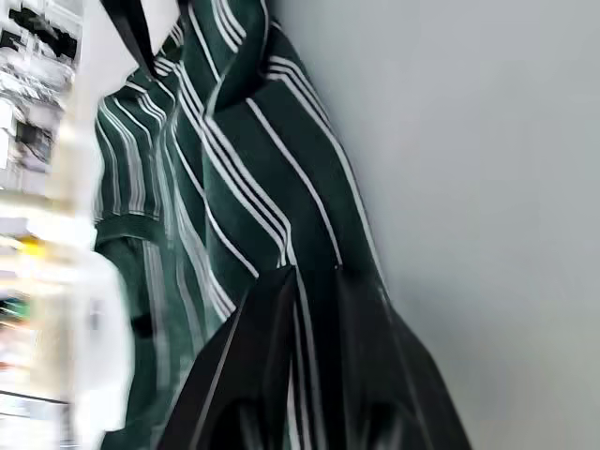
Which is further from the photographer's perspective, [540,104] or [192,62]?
[192,62]

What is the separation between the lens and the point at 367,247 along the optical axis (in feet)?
0.291

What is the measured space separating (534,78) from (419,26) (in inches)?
1.65

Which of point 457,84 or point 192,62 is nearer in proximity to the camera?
point 457,84

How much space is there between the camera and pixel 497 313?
0.240 ft

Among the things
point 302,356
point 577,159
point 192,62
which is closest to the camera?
point 577,159

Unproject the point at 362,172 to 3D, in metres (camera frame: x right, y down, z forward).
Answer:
(0.020, -0.026, 0.102)

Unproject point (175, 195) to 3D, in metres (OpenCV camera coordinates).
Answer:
(-0.078, -0.029, 0.168)

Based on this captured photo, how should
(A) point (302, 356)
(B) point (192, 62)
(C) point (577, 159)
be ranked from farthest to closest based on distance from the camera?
(B) point (192, 62)
(A) point (302, 356)
(C) point (577, 159)

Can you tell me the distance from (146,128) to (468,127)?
0.212 metres

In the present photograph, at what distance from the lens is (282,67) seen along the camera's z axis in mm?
117

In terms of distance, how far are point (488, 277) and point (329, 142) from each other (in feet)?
0.220

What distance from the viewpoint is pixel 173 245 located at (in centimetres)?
16.6

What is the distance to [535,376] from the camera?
0.221ft

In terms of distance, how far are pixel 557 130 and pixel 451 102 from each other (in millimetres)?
28

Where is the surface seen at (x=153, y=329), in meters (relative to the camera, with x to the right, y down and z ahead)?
(-0.090, 0.050, 0.166)

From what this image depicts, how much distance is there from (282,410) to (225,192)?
88 millimetres

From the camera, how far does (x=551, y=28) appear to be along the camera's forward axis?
0.070m

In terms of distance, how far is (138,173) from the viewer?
0.203m

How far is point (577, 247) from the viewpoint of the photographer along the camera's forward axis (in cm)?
6.4

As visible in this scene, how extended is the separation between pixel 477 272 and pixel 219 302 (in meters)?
0.095

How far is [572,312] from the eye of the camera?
6.4 cm
